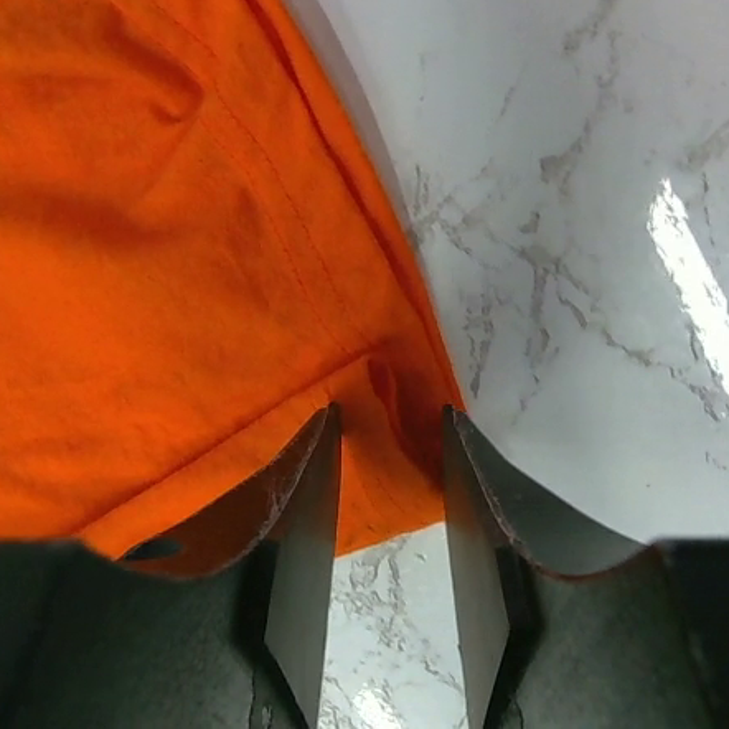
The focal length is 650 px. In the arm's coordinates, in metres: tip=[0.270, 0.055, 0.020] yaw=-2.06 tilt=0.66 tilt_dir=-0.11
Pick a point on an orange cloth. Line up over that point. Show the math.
Orange cloth: at (142, 258)
Spot straight below the gripper: (394, 418)
Offset right in the picture ≈ -0.060 m
Offset up in the picture ≈ 0.037 m
Picture right, in the arm's axes = (cos(yaw), sin(yaw)) = (cos(-2.06), sin(-2.06)) = (-0.470, -0.883)
Picture up, in the arm's axes = (-sin(yaw), cos(yaw)) = (0.883, -0.470)
Move = offset right × picture right + offset up × picture up = -0.060 × (-0.470, -0.883) + 0.037 × (0.883, -0.470) = (0.061, 0.036) m
Goal = tip + move = (0.270, 0.055) + (0.061, 0.036) = (0.331, 0.091) m
Distance to move = √(0.061² + 0.036²) = 0.071 m
Lined up already (within 0.02 m)? 0.071 ≥ 0.02, so no
